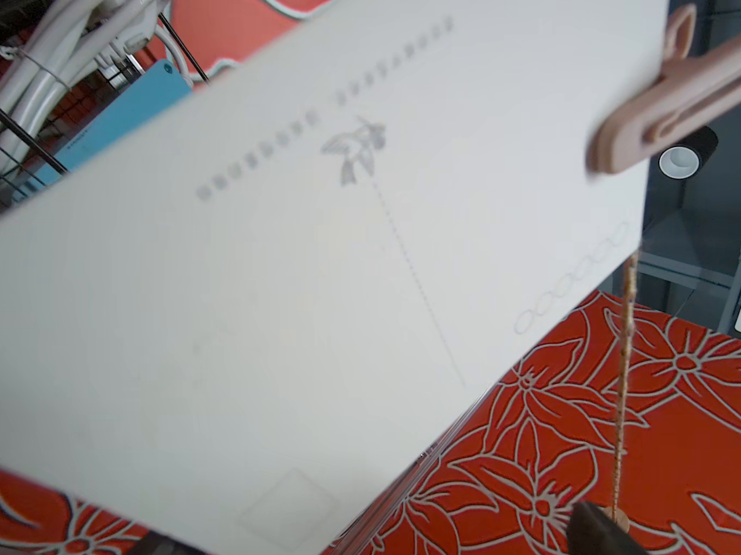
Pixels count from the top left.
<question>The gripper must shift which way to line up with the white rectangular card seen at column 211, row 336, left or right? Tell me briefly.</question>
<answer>Left, no doubt.</answer>
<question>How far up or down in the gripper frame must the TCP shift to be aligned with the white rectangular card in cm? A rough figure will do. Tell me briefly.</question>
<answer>Nudge it 6 centimeters up.</answer>
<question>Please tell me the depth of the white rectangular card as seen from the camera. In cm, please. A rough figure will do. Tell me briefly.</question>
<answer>Somewhere near 6 centimeters.</answer>
